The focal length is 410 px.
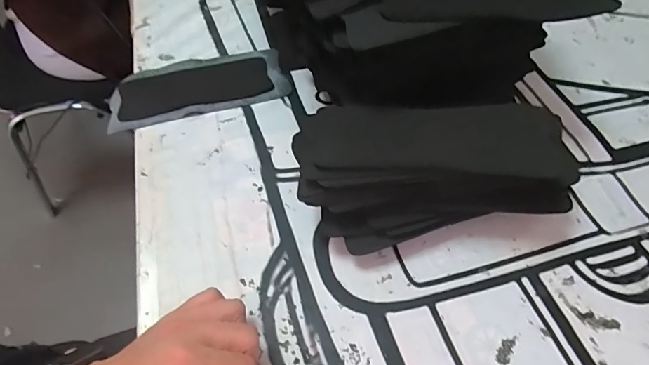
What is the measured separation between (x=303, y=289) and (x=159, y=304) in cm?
13.0

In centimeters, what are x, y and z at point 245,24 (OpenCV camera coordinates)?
(-12.5, -24.7, 63.2)

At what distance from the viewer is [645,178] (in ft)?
1.51

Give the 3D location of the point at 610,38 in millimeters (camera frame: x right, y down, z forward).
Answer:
(401, -202, 605)

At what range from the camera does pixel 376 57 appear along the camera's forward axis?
1.143 feet

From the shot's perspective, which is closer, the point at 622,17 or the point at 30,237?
the point at 622,17

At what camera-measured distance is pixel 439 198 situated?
1.141 ft

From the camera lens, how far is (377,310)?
0.36 m

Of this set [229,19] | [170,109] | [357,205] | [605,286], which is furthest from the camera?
[229,19]

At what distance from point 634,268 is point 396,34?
31.1 cm

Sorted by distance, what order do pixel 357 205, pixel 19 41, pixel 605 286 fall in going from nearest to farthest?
pixel 357 205
pixel 605 286
pixel 19 41

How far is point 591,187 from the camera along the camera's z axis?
0.44 meters

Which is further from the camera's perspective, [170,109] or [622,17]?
[622,17]

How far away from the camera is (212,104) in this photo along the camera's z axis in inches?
19.61

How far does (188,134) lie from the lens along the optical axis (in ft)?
1.55

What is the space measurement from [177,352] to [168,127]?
292 millimetres

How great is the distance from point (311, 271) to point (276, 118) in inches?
8.21

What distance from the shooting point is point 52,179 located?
4.369ft

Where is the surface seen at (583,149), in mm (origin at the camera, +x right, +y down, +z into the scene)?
(284, -36, 468)

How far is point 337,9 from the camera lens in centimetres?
33.6

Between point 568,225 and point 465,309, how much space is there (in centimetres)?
14.6

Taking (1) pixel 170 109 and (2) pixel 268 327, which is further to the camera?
(1) pixel 170 109

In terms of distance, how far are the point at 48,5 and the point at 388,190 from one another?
91.6 cm
